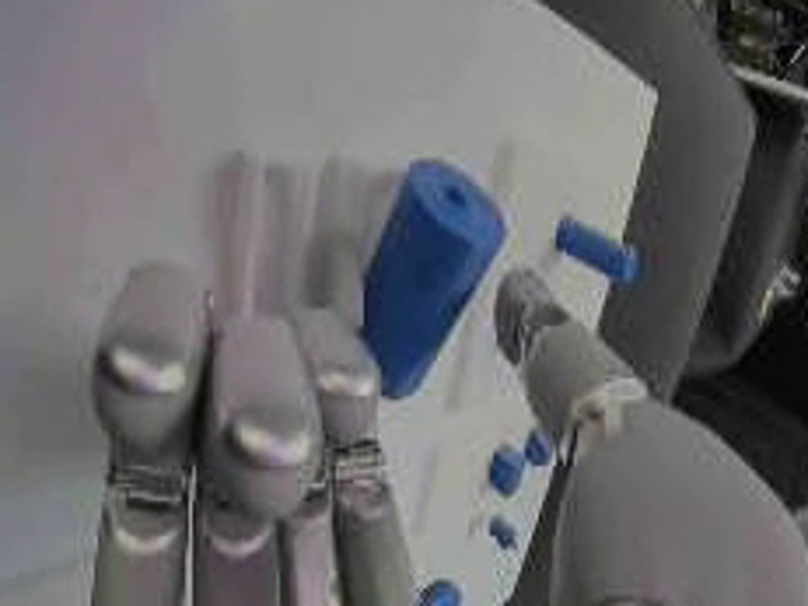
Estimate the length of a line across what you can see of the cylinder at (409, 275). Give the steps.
Physical size ≈ 3.2 cm
Edge pixels: (373, 257), (467, 304)
Size in pixels = √((467 − 373)² + (304 − 257)²) = 105 px
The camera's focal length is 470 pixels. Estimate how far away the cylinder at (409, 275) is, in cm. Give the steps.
Distance from the camera = focal length × physical size / size in pixels = 470 × 3.2 / 105 = 14.3 cm
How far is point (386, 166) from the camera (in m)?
0.156
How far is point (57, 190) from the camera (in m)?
0.090
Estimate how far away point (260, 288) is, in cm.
13.9
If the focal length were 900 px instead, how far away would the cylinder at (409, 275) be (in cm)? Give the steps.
Distance from the camera = focal length × physical size / size in pixels = 900 × 3.2 / 105 = 27.4 cm
